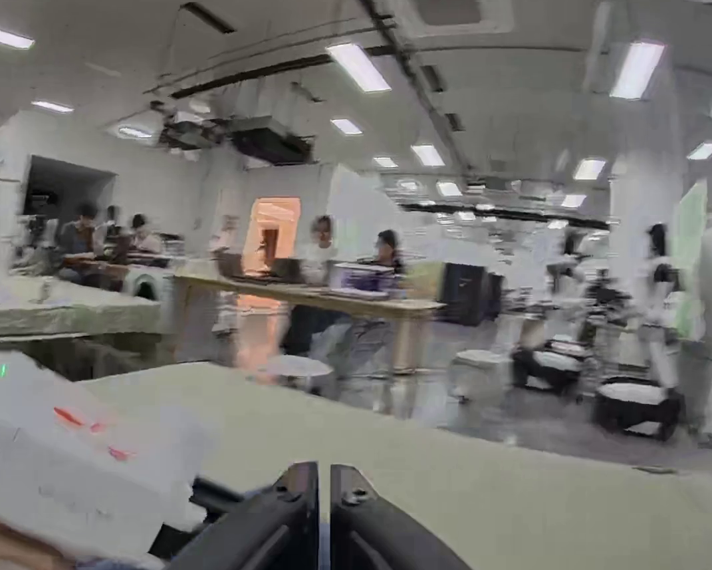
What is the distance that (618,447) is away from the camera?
6.328ft

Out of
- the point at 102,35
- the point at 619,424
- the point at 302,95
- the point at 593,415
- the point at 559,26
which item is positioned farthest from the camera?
the point at 302,95

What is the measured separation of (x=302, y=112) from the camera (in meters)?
8.380

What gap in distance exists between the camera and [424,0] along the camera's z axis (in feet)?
8.427

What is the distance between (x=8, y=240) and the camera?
161.69 inches

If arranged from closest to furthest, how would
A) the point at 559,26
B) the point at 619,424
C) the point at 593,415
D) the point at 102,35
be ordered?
the point at 619,424 < the point at 593,415 < the point at 559,26 < the point at 102,35

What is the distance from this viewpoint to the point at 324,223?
2.907 m

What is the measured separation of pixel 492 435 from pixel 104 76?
8346 millimetres

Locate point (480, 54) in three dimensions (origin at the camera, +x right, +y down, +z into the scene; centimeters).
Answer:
(219.6, -395.7, 556.5)

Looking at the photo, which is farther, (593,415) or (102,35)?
(102,35)

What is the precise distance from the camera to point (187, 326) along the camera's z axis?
8.404 feet

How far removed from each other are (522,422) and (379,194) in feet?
23.533

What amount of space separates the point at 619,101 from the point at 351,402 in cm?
591.7

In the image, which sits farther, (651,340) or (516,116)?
(516,116)

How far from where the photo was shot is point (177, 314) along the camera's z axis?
2415 mm

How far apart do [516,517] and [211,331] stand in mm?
2742

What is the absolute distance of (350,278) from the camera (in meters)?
2.139

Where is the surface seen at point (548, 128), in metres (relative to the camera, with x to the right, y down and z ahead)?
(4.148, -3.361, 7.042)

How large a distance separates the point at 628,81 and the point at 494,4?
195.8 cm

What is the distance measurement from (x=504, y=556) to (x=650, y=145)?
20.527 feet

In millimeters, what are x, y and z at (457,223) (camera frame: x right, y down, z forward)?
(2303, -1400, 8313)

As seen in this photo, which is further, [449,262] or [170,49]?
[449,262]

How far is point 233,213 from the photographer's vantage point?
25.471ft
